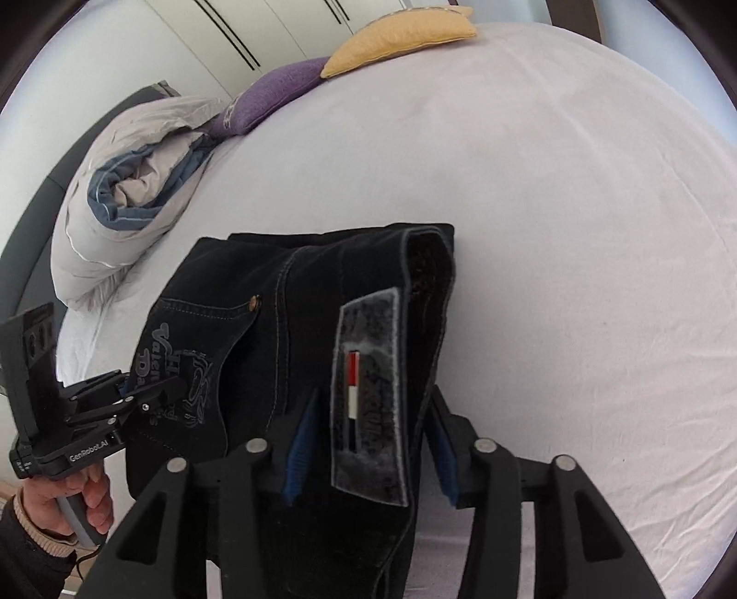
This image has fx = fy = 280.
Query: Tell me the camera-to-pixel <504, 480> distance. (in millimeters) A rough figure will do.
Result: 59 mm
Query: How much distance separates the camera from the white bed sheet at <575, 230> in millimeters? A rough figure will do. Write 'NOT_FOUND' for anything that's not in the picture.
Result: 128 mm
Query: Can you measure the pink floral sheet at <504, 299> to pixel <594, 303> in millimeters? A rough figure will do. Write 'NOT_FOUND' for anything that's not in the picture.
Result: NOT_FOUND
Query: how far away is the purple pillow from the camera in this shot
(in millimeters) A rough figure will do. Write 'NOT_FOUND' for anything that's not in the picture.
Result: 522 mm
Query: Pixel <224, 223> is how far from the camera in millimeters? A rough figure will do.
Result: 338 mm
